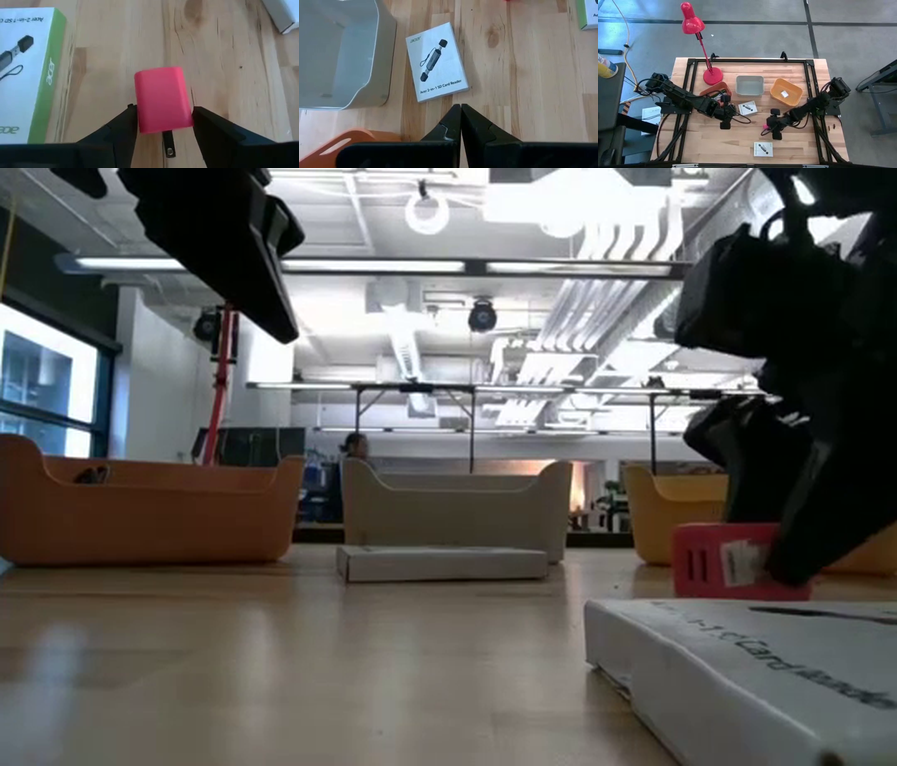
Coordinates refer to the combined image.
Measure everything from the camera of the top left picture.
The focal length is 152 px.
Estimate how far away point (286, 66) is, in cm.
11.6
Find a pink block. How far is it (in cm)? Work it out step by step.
Pixel: (163, 99)
Opposite edges: (156, 68), (167, 130)
Apparent size = √((167 − 156)² + (130 − 68)²) = 63 px
Actual size ≈ 4.0 cm
Distance from the camera = focal length × actual size ÷ apparent size = 152 × 4.0 ÷ 63 = 9.7 cm
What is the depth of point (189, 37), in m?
0.128
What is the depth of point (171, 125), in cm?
8.9
